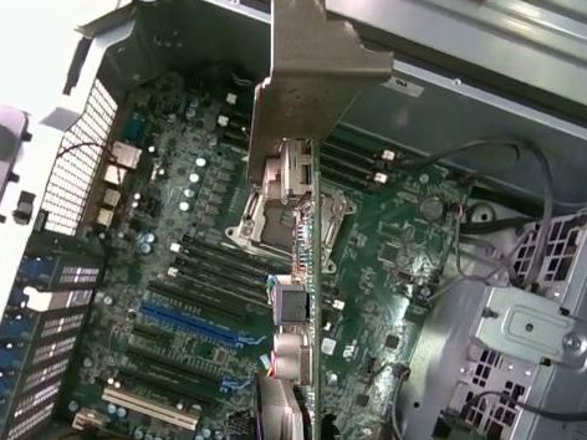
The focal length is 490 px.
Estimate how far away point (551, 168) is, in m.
0.366
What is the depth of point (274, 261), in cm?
43.2
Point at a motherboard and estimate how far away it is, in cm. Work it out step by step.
Location: (198, 245)
Endpoints: (88, 232), (420, 326)
Size in the image = sqrt((420 - 88)^2 + (326 - 232)^2) = 345 px
Physical size: about 30.2 cm
Distance from the camera = focal length * physical size / size in the image = 490 * 30.2 / 345 = 42.9 cm
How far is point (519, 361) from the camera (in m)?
0.384
